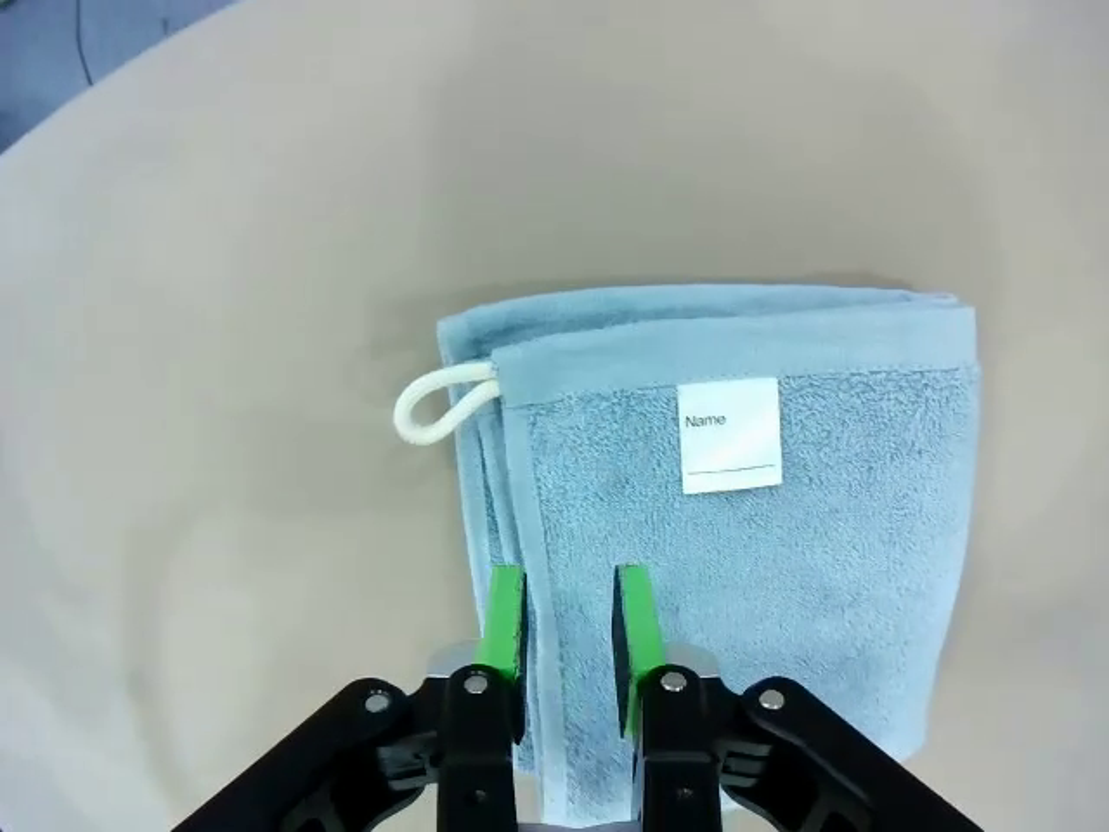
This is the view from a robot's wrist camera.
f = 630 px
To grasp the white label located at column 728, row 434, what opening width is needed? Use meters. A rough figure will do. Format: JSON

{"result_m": 0.03}

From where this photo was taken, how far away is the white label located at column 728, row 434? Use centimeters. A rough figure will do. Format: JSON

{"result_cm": 18}

